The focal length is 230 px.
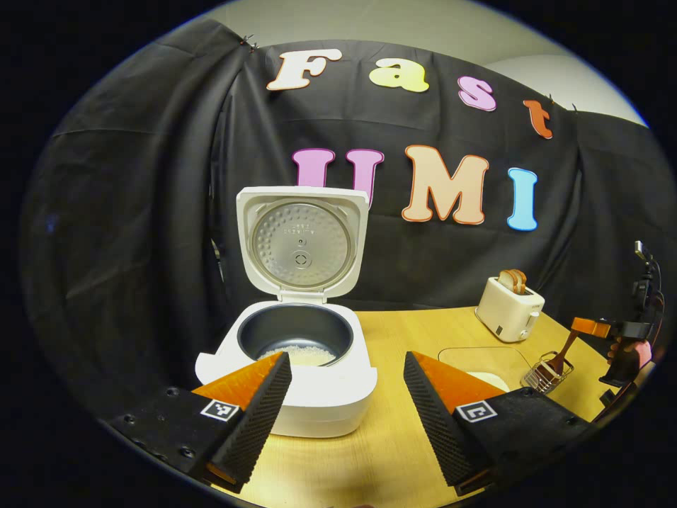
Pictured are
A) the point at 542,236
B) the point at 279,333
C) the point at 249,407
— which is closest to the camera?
the point at 249,407

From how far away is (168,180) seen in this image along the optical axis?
0.452 meters

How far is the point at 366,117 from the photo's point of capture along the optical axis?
0.599 m

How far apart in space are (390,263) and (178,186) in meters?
0.717

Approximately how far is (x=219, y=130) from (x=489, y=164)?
933 mm

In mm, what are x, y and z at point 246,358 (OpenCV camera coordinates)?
(-129, 162, 262)

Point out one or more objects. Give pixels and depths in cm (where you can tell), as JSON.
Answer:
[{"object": "clear shallow tray", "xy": [464, 351]}, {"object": "white rice cooker", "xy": [301, 396], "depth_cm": 17.7}, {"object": "spoon", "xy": [566, 348]}, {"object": "holder", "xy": [547, 373]}]

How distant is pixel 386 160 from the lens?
638 millimetres

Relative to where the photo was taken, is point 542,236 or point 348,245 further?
point 542,236

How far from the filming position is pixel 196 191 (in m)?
0.552

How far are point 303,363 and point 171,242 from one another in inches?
19.66

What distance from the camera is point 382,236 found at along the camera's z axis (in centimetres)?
71.6

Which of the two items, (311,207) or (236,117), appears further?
(236,117)

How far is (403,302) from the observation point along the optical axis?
791mm

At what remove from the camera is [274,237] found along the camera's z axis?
37.9 centimetres

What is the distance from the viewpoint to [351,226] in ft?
1.206

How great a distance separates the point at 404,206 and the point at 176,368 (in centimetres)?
94.2

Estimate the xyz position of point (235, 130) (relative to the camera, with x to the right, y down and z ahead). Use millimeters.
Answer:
(-336, -449, 572)
